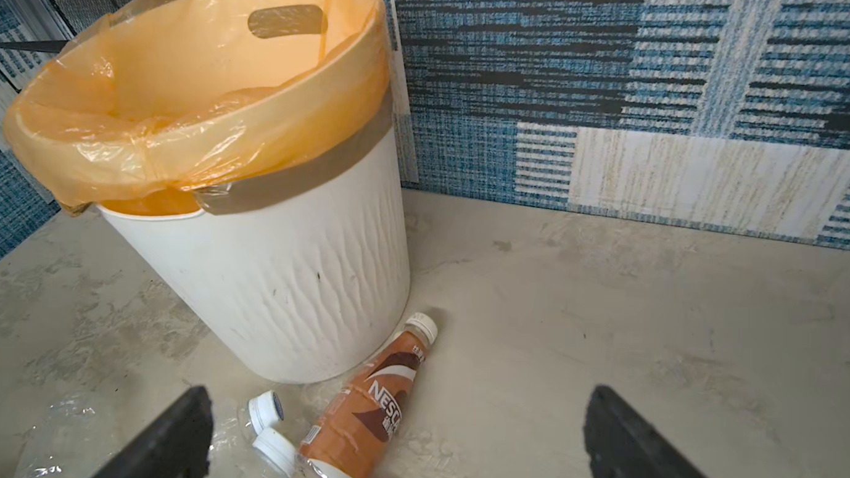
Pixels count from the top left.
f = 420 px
1. Is the gripper currently to the right of the brown-label bottle seen at x=373, y=411, so that it must move left? True or false?
true
2. In this image, how far are the gripper's fingertips from the bin seen at x=276, y=276? Report lengths in centimeters. Leave out the unit.
22.7
3. What is the remaining forward travel for the fingers to reach the brown-label bottle seen at x=373, y=411? Report lengths in centimeters. Leave out the unit.
16.1
